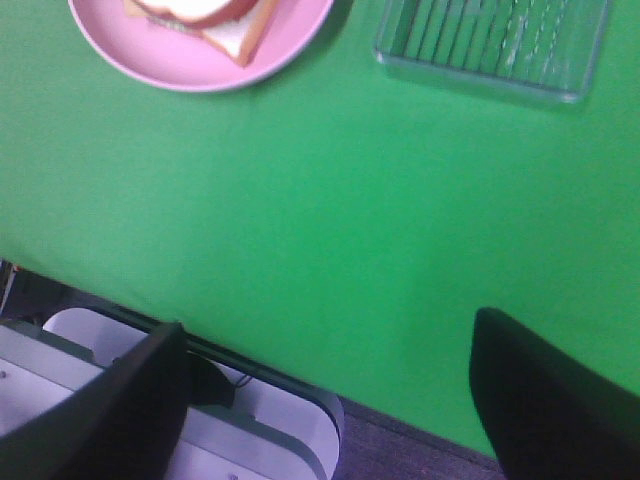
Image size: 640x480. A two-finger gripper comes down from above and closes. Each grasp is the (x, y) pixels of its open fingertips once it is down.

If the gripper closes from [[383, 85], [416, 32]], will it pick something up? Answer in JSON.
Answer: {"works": false, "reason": "off_balance"}

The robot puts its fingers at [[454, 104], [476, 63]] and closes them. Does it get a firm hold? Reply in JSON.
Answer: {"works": true}

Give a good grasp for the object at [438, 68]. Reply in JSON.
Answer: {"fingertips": [[453, 100], [471, 61]]}

